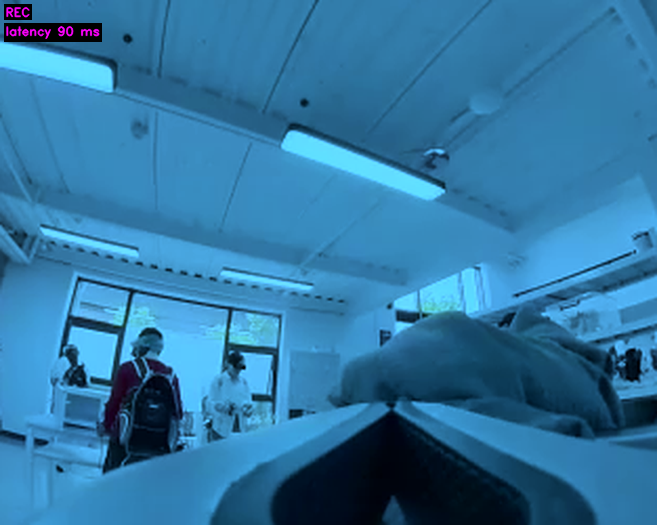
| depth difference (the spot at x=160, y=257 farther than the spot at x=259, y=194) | 1.63 metres |
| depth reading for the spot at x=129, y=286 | 4.99 metres |
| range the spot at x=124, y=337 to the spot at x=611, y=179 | 6.65 metres |
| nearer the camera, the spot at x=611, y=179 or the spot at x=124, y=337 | the spot at x=611, y=179 |
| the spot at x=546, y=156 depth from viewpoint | 2.09 metres |
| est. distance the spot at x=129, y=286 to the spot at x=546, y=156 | 5.97 metres |
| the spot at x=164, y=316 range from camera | 5.18 metres |
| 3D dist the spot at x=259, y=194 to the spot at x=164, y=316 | 3.43 metres |
